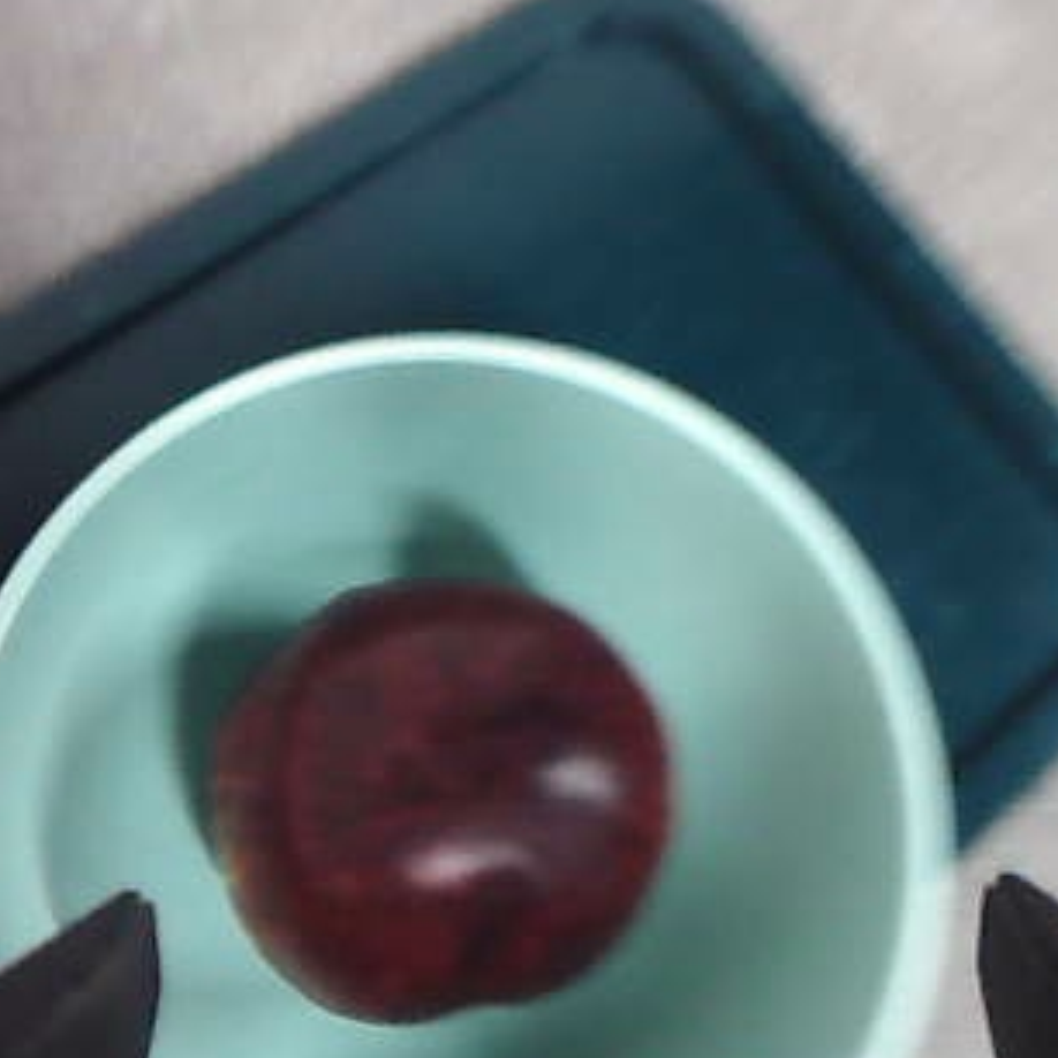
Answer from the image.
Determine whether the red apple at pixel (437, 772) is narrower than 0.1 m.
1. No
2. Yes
2. Yes
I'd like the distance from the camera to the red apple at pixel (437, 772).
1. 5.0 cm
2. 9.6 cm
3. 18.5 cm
3. 18.5 cm
